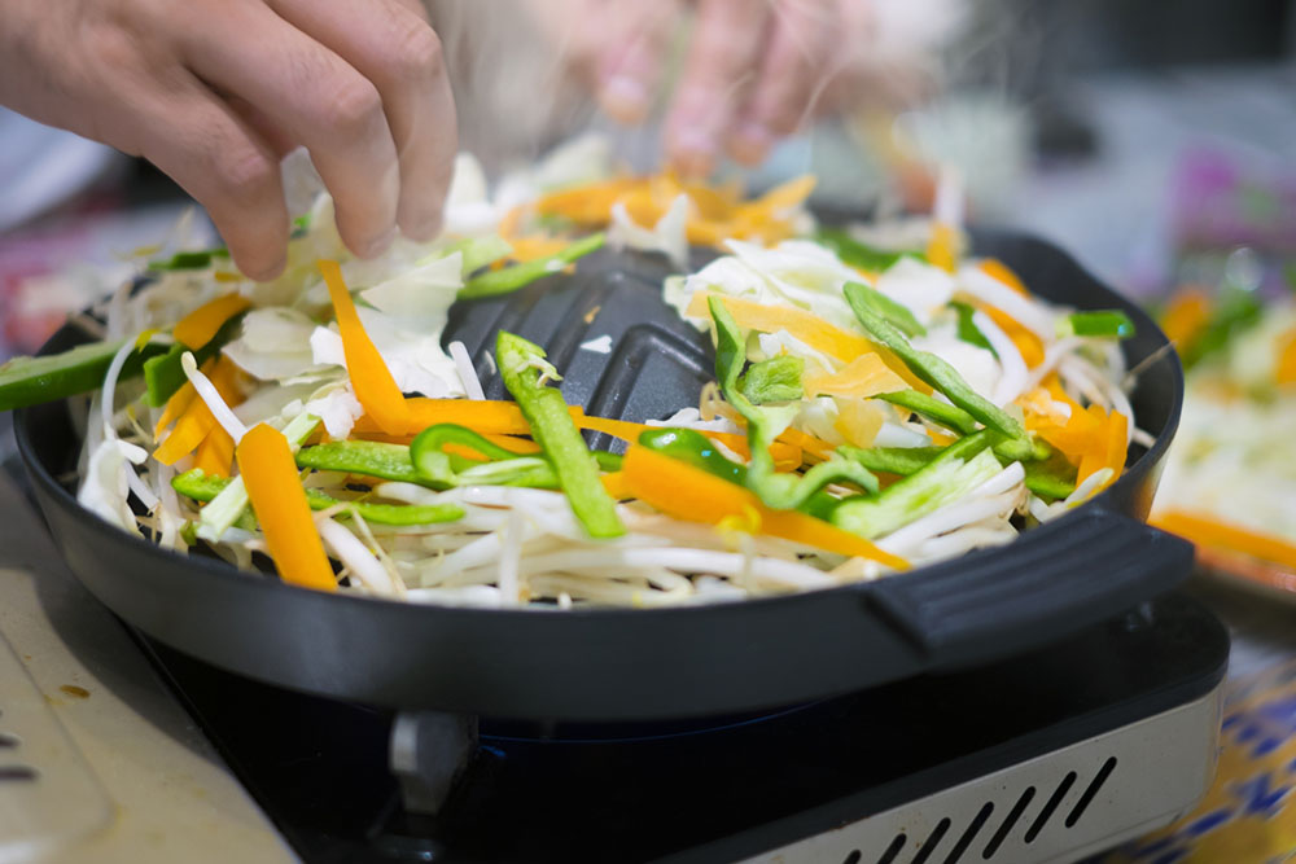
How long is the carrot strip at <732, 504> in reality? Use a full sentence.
The estimate for the length of the carrot strip at <732, 504> is 0.075 metres.
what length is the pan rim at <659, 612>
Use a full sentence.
The longest side of the pan rim at <659, 612> is approximately 0.265 metres.
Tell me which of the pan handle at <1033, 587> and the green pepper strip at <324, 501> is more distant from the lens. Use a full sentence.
Seen from the camera, of the pan handle at <1033, 587> and the green pepper strip at <324, 501> the further one is the green pepper strip.
